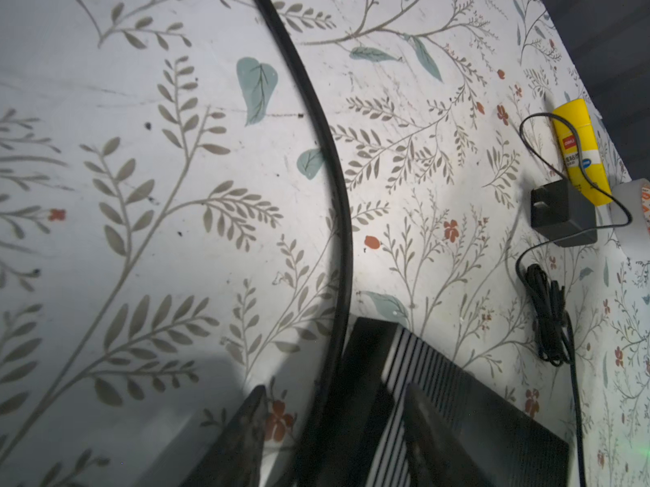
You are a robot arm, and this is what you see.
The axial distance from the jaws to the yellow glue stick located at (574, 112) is 21.8 centimetres.
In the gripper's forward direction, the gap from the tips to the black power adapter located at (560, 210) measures 13.4 centimetres.
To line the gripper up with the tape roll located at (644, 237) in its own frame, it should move 34.5 centimetres to the right and 4.1 centimetres down.
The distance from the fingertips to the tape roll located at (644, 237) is 40.4 centimetres.
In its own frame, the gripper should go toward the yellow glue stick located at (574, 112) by 23.0 centimetres to the right and 7.6 centimetres up.
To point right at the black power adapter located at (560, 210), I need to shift 17.5 centimetres to the right and 1.5 centimetres up.
